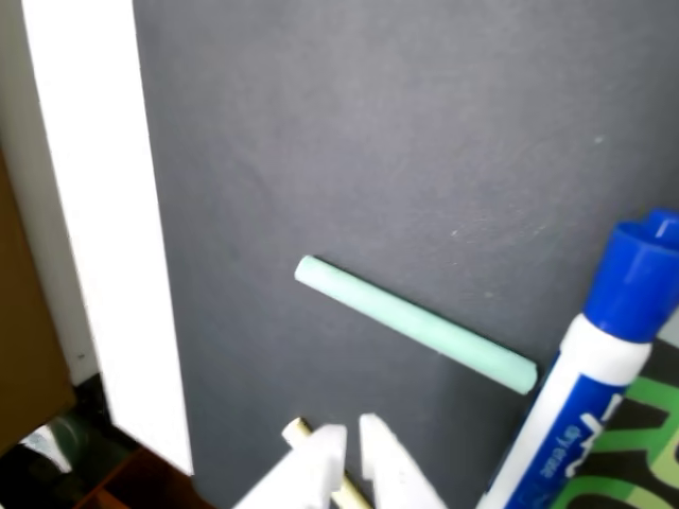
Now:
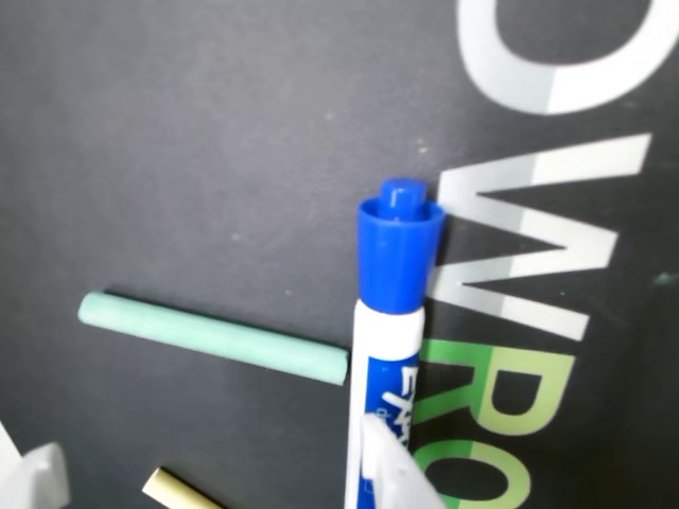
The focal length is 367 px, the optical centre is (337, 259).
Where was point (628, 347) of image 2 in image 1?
out of view
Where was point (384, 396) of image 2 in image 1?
[583, 415]
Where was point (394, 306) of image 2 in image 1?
[624, 332]
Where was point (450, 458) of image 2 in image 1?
[602, 496]
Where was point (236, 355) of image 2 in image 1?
[422, 339]
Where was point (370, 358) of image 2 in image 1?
[581, 376]
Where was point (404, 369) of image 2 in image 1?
[615, 395]
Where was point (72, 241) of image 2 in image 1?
[304, 211]
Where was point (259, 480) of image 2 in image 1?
hidden
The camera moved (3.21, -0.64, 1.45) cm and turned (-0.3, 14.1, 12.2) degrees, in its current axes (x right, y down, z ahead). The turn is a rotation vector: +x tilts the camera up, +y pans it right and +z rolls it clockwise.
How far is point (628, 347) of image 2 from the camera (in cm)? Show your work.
Match in image 1: out of view, so can't triangulate
Depth by eye ~ 9.2 cm
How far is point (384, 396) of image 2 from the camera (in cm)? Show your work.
Match in image 1: (583, 415)
Lens distortion: small
With the camera's turn undone = (583, 415) rotated by (0.3, -14.1, -12.2) degrees = (491, 354)
Parallax in x = 491 - 384 = 107 px
Pixels from centre = 491 - 337 = 154 px
Depth = (focal length * move right - pixels from centre * move ahead) / parallax = (367 * 3.21 - 154 * 1.45) / 107 = (1178.07 - 223.3) / 107 = 954.77 / 107 = 8.9 cm
